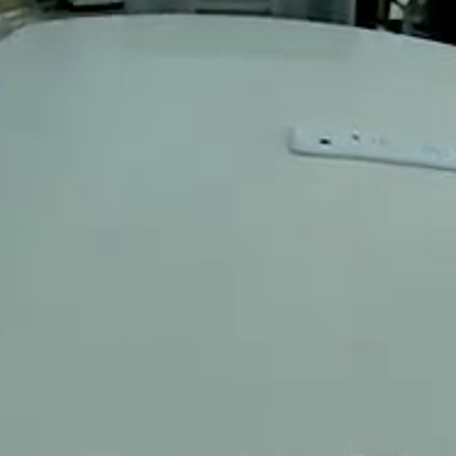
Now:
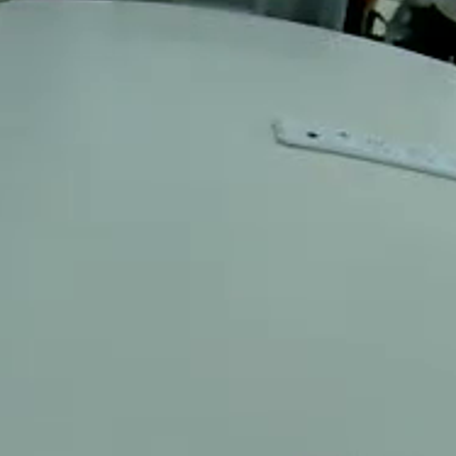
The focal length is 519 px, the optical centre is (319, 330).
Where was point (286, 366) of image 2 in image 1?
[309, 378]
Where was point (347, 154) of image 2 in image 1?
[363, 157]
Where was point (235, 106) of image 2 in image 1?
[250, 117]
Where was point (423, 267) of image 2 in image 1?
[442, 266]
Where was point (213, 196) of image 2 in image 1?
[233, 213]
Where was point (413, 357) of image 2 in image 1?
[433, 358]
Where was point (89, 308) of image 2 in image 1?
[120, 335]
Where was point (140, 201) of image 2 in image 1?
[162, 224]
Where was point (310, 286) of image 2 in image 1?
[331, 296]
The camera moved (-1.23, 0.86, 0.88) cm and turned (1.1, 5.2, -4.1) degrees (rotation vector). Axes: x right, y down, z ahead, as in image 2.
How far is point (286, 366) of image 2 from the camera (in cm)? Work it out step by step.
In image 1: (309, 378)
Lens distortion: small
With the camera's turn undone = (309, 378) rotated by (-1.1, -5.2, 4.1) degrees = (258, 386)
Shift in x = 258 − 286 = -28 px
Pixels from centre = 258 − 319 = -61 px
Depth = (focal length × move right − pixels from centre × move ahead) / shift = (519 × (-1.23) − (-61) × 0.88) / (-28) = (-638.37 − (-53.68)) / (-28) = -584.69 / (-28) = 20.9 cm
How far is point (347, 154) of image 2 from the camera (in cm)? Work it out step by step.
In image 1: (363, 157)
Lens distortion: too large to triangulate
Depth ≈ 35.7 cm
